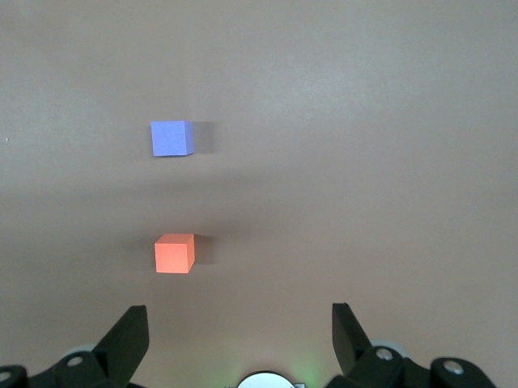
The width of the orange block located at column 174, row 253 is 7.6 cm.
The orange block located at column 174, row 253 and the purple block located at column 171, row 137 are 22.1 cm apart.
